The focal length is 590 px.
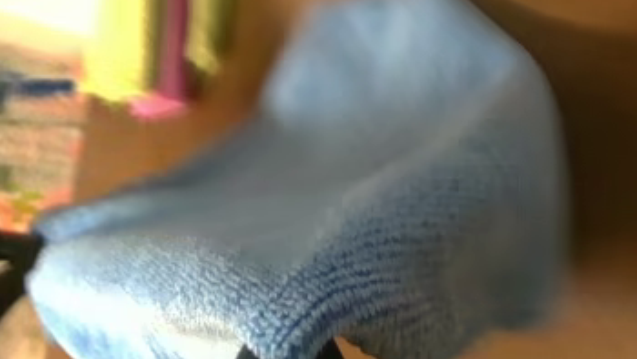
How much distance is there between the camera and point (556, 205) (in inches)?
8.08

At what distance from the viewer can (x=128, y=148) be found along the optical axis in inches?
27.74

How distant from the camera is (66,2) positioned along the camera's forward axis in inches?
43.41

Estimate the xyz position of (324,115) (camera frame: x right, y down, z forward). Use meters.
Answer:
(0.003, -0.036, 0.334)

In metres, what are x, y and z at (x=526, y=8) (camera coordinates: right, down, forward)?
(0.082, -0.068, 0.236)

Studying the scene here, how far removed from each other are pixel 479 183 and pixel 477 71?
0.095m

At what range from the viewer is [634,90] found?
7.71 inches

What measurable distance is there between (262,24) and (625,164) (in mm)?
309

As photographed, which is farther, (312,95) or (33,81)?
(33,81)

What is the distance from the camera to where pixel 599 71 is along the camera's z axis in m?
0.206

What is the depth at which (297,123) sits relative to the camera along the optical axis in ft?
1.155

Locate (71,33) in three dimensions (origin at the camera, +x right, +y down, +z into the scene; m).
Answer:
(-0.534, -0.315, 1.229)

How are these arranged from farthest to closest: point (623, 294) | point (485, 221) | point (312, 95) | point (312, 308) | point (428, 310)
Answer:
1. point (312, 95)
2. point (623, 294)
3. point (485, 221)
4. point (428, 310)
5. point (312, 308)

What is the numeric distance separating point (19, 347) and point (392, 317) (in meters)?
1.214

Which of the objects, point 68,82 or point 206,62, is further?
point 68,82

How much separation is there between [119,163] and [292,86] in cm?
43.4

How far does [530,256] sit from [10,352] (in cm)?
117.2

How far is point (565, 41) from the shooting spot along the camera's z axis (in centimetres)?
22.0

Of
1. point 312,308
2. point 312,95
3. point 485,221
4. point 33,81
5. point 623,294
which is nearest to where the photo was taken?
point 312,308

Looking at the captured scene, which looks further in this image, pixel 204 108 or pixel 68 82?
pixel 68 82

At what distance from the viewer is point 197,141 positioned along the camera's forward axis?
51.7cm

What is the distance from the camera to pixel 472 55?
250 mm

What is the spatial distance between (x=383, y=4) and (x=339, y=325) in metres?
0.255
